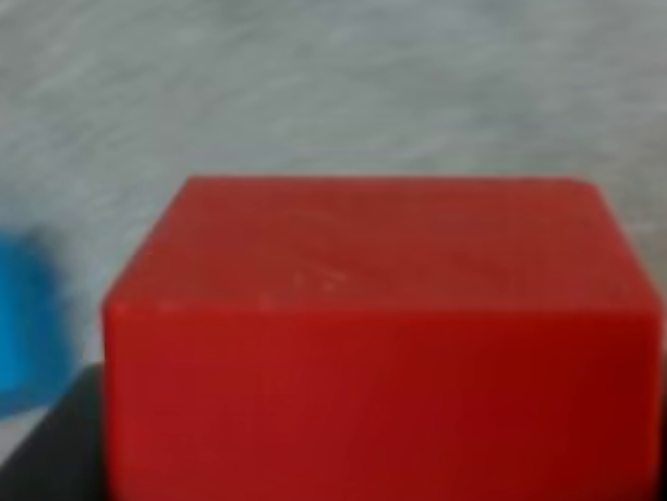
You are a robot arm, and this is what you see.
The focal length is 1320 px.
the surface at column 240, row 467 depth (from camera): 10 cm
the surface at column 201, row 286 depth (from camera): 11 cm
the surface at column 162, row 53 depth (from camera): 35 cm
the surface at column 635, row 325 depth (from camera): 10 cm
the surface at column 35, row 382 depth (from camera): 31 cm
the surface at column 661, row 275 depth (from camera): 33 cm
